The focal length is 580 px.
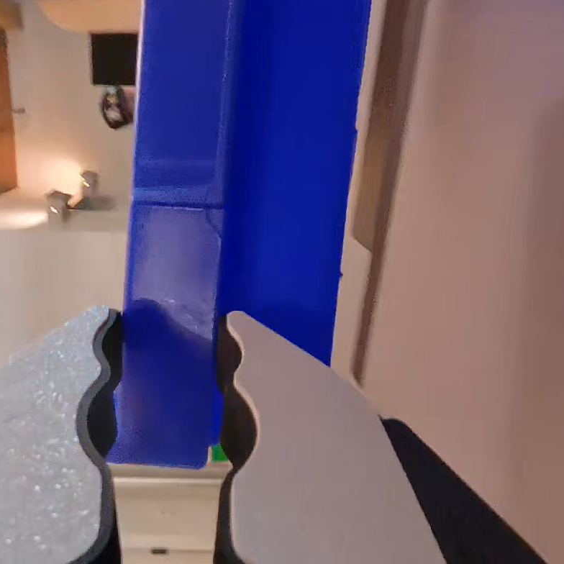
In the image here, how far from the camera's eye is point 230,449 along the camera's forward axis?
103mm

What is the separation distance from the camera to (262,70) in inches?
5.70

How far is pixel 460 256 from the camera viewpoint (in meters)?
0.468

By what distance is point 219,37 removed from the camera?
135 millimetres

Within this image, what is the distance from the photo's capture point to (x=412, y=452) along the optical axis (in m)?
0.091

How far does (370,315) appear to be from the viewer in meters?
0.657
